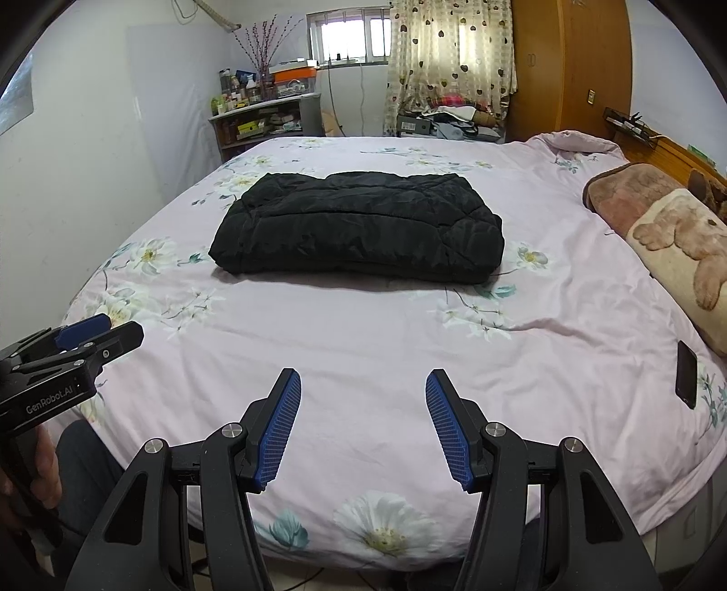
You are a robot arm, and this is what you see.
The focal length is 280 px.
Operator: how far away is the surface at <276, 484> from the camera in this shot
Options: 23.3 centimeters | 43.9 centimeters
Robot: 23.3 centimeters
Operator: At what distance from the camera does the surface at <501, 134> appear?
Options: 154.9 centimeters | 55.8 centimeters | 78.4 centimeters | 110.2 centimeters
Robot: 154.9 centimeters
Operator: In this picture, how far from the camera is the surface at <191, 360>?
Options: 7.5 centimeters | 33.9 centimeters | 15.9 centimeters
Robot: 33.9 centimeters
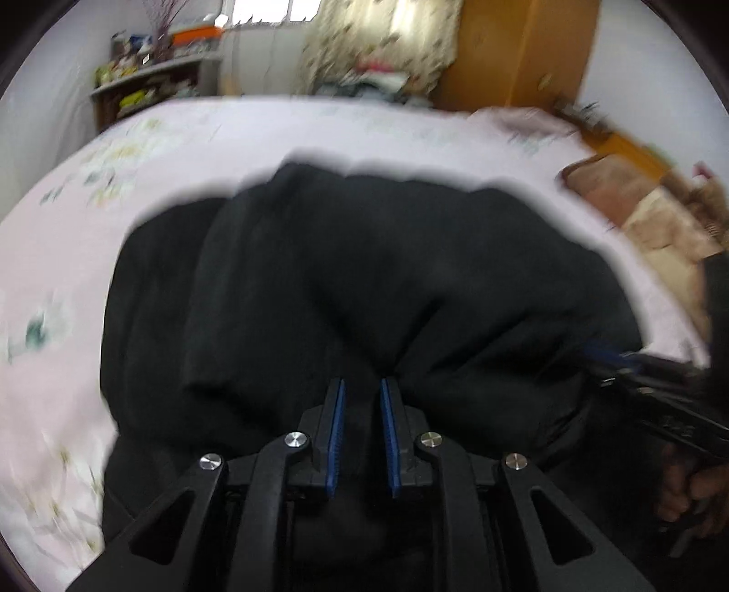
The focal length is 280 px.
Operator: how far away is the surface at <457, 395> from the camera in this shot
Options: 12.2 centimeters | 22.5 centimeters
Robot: 12.2 centimeters
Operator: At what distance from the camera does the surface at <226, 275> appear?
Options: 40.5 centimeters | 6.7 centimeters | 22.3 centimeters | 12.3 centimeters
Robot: 12.3 centimeters
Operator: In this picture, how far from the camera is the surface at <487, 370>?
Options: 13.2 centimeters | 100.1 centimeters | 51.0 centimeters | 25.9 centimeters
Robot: 13.2 centimeters
